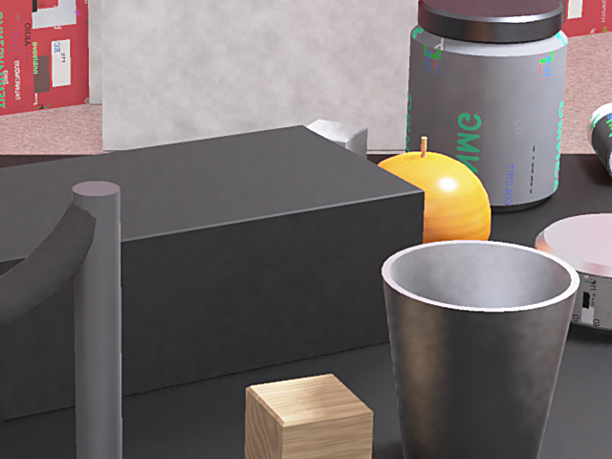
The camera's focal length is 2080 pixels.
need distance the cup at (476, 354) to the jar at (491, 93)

34.4 centimeters

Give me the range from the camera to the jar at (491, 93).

112.9 centimeters

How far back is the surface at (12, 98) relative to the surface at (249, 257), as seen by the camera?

335.3 centimeters

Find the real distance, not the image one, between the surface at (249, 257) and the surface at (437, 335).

14.1 centimeters

